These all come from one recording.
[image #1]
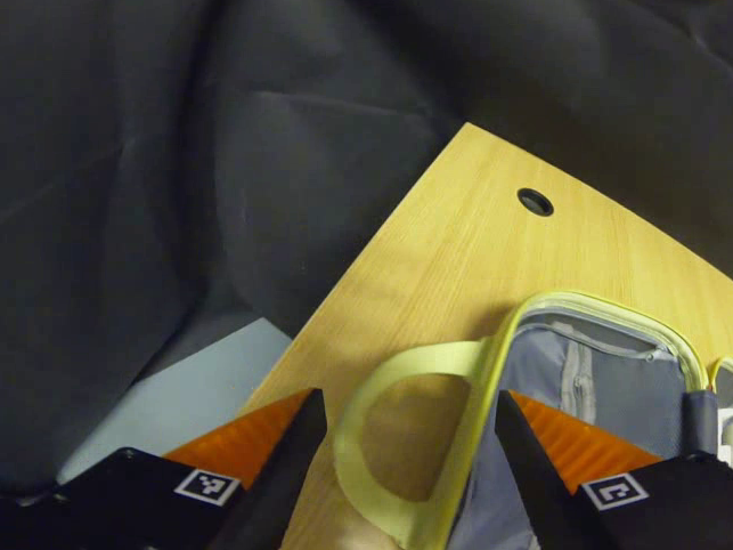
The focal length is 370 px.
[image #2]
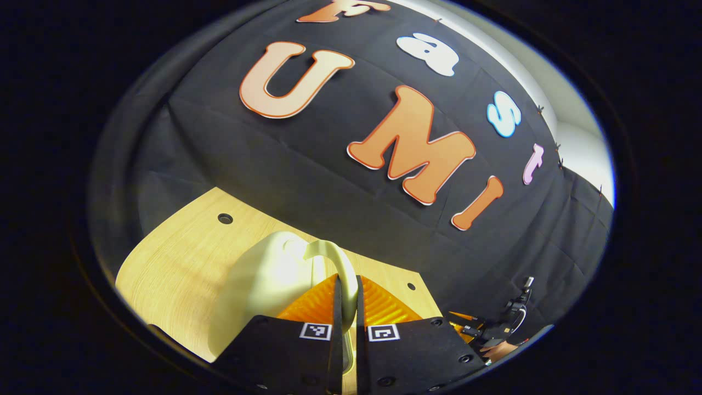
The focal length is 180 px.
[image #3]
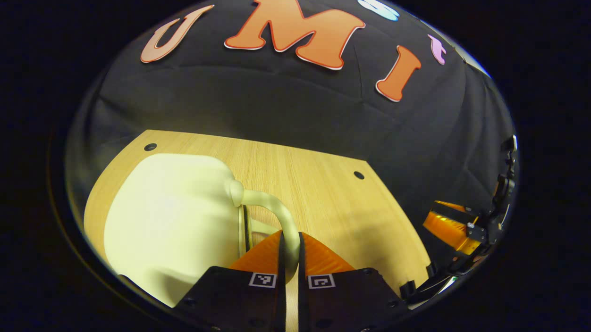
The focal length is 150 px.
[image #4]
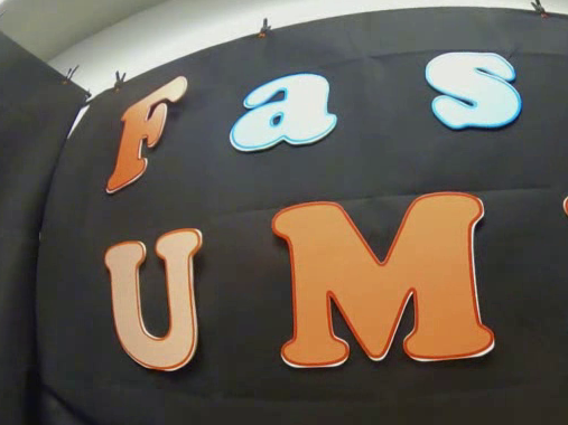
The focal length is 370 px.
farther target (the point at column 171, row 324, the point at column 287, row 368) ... point at column 171, row 324
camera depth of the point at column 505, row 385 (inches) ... 18
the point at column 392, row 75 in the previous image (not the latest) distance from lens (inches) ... 15
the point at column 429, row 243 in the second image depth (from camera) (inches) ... 30
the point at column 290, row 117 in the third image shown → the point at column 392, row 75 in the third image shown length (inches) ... 18
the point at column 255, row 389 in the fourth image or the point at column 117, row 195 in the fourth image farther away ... point at column 117, row 195 in the fourth image
